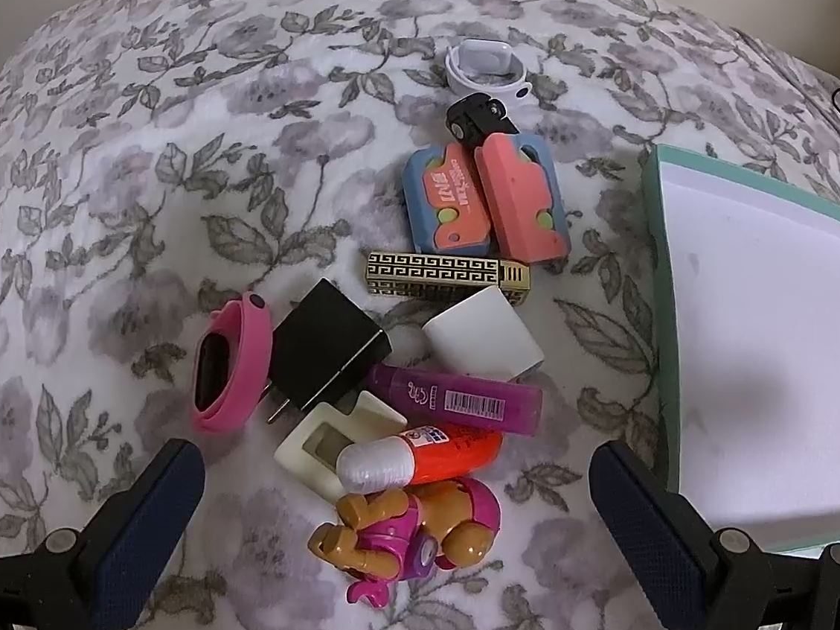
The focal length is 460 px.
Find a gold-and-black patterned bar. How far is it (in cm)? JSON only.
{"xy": [443, 272], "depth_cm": 21.9}
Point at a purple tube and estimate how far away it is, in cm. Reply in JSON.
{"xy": [460, 401], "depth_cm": 18.1}
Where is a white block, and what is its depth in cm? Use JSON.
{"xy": [486, 340], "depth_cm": 19.8}
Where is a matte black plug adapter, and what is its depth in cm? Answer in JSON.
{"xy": [325, 352], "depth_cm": 19.9}
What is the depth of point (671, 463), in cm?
16.9
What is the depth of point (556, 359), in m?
0.22
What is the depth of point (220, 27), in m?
0.37
